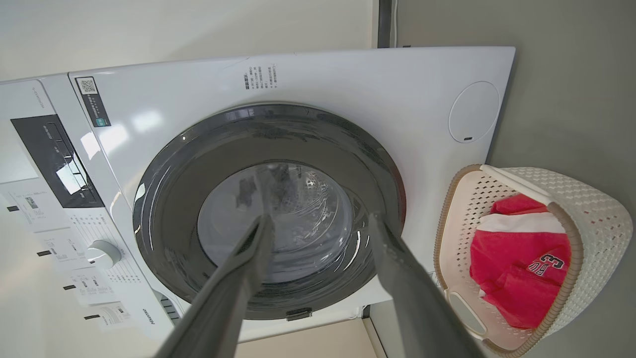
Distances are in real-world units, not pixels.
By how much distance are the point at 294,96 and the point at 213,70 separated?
4.35 inches

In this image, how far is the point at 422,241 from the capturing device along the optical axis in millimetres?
513

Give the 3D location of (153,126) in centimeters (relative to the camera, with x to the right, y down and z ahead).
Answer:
(-23.2, -7.5, 33.9)

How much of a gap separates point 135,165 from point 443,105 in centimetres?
48.1

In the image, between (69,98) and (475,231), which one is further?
(475,231)

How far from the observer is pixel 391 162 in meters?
0.369

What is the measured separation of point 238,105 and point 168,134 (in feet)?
0.369

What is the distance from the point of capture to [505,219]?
38.7 cm

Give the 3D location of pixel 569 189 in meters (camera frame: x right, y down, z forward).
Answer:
(0.294, 0.012, 0.272)

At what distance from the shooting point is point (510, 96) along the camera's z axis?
1.247ft

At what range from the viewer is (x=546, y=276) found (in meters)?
0.325

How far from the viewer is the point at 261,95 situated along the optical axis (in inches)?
13.17

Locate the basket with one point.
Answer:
[596, 209]

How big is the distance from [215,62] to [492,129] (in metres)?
0.439

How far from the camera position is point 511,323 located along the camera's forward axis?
0.370 metres

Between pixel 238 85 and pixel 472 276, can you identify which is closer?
pixel 238 85

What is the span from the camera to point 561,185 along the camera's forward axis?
280 mm
